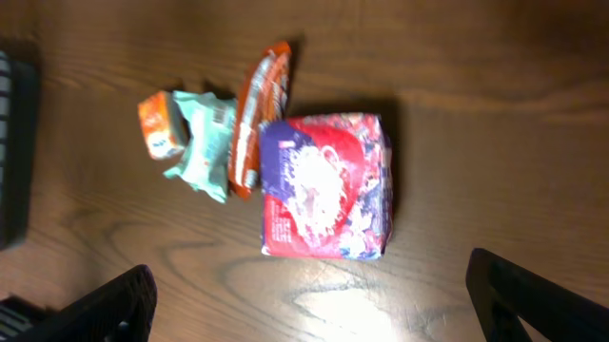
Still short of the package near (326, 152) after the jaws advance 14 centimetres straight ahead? yes
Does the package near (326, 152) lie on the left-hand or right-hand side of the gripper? That's right.
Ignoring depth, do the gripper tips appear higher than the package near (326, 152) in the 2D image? No.
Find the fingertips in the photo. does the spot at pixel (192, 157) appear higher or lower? In the photo, the spot at pixel (192, 157) appears higher than the fingertips.
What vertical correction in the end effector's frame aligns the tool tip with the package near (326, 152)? Move the gripper 2.8 centimetres down.
